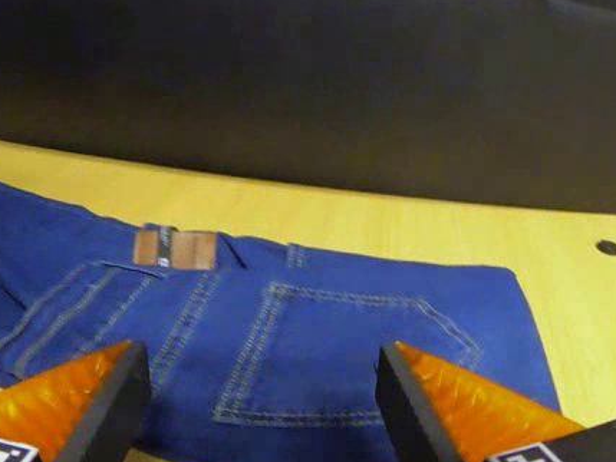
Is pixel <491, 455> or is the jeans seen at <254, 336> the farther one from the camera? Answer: the jeans seen at <254, 336>
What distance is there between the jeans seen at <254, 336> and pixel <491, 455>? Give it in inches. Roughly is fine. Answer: 7 inches
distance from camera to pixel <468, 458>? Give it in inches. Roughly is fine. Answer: 3 inches
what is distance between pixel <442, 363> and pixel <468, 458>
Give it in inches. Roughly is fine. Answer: 2 inches
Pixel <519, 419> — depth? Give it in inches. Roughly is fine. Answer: 4 inches
